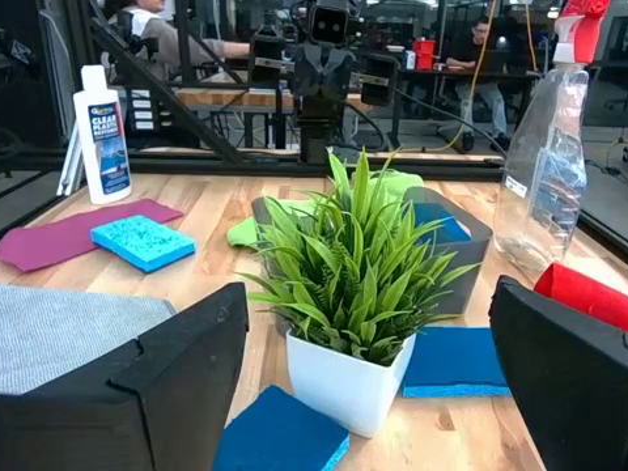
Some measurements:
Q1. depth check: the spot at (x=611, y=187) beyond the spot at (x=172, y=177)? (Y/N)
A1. Y.

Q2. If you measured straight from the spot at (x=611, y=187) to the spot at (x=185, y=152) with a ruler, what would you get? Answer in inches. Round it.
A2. My estimate is 152 inches.

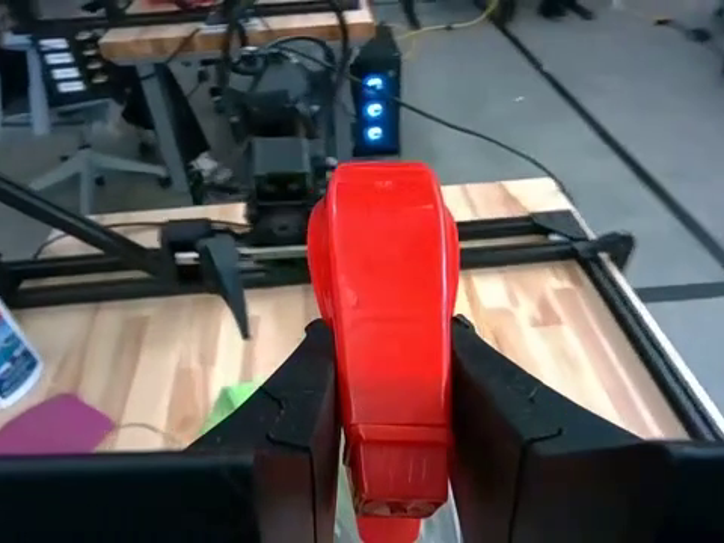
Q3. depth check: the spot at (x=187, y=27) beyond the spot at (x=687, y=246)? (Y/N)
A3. N.

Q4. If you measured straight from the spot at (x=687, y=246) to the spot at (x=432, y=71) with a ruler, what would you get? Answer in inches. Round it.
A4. My estimate is 80 inches.

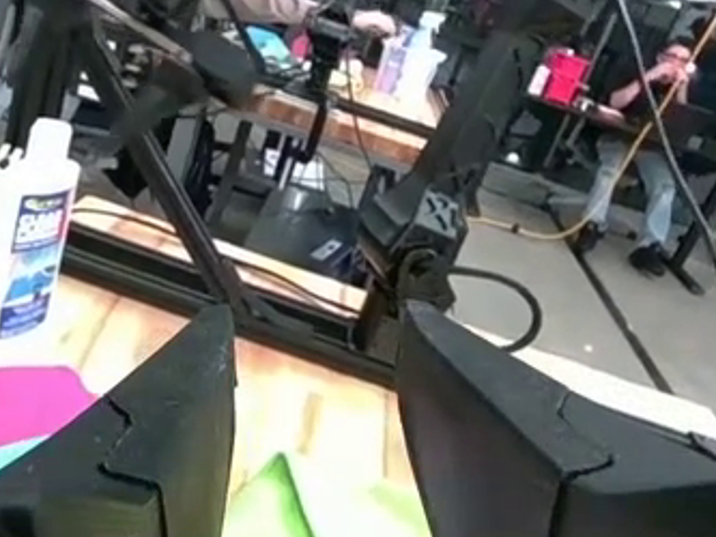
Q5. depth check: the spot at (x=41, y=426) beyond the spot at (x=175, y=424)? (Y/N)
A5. Y.

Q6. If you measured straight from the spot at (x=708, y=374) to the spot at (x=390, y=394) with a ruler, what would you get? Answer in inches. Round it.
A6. My estimate is 125 inches.

